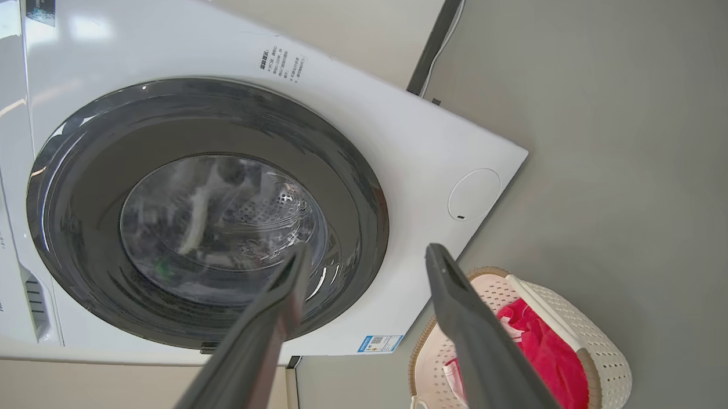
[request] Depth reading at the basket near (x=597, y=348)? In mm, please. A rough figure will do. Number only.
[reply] 268
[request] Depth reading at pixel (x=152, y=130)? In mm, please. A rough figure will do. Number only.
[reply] 331
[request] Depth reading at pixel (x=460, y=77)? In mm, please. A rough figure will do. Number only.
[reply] 787
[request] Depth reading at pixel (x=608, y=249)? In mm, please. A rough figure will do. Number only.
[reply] 370
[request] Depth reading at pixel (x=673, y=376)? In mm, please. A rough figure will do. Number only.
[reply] 274
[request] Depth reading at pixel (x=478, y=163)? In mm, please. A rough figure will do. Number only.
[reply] 488
